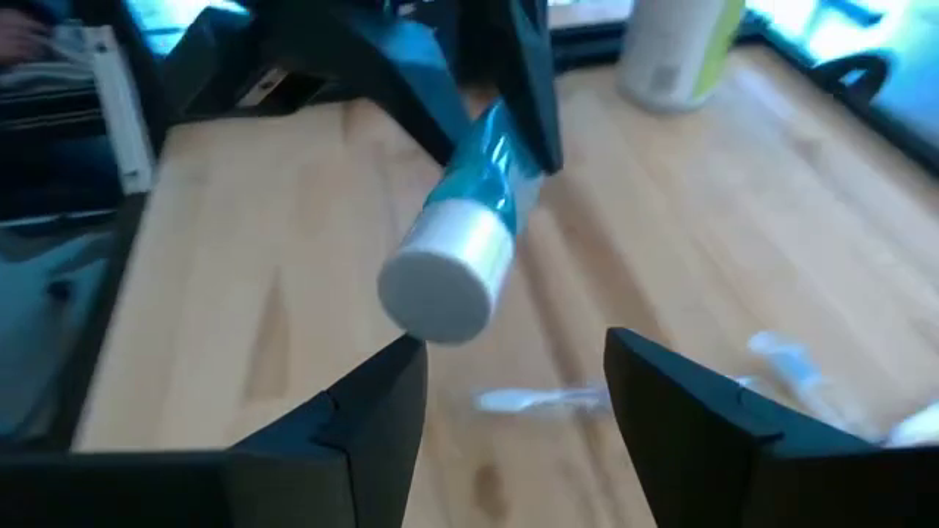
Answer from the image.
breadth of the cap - 21 millimeters
